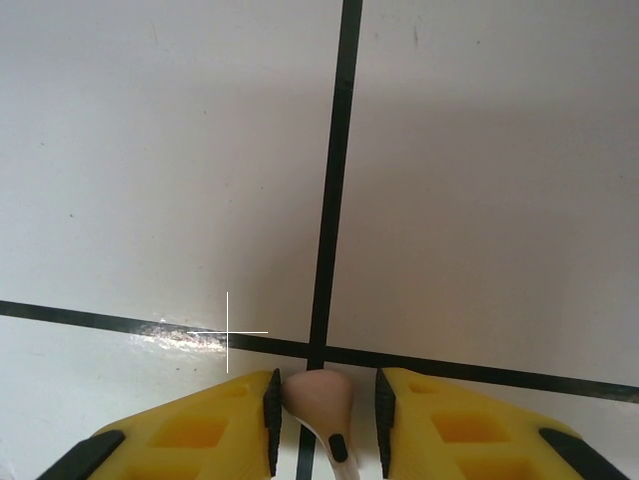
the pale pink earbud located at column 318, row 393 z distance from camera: 9.1 cm.
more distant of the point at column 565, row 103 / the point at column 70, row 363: The point at column 70, row 363.
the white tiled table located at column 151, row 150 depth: 8.8 cm.
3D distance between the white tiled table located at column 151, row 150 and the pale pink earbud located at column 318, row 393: 6.7 cm.
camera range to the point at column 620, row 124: 7.7 cm.
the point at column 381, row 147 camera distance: 8.3 cm.
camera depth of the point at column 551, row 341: 8.6 cm.
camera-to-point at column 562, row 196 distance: 8.1 cm.
